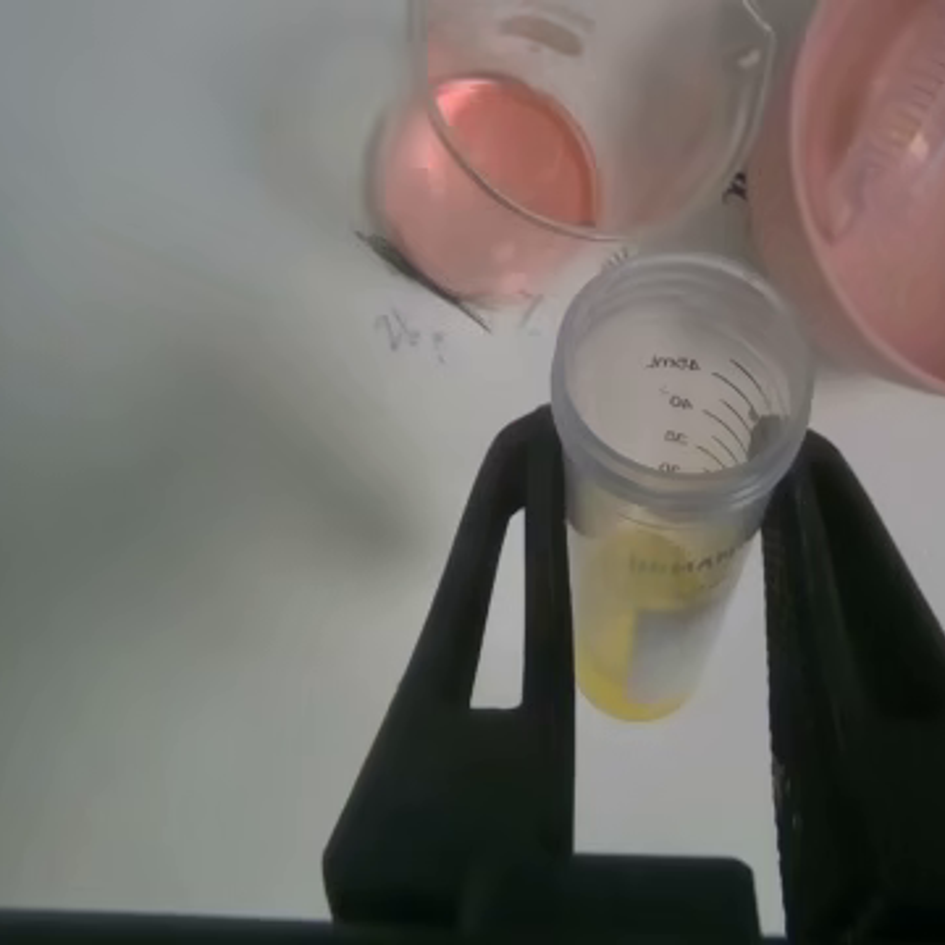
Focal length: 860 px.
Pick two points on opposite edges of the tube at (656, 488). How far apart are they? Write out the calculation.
Real size ≈ 2.7 cm
Opposite edges: (565, 488), (775, 488)
Size in pixels = 775 - 565 = 210 px
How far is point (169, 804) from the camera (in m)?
0.254
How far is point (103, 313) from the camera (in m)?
0.244
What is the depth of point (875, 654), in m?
0.085
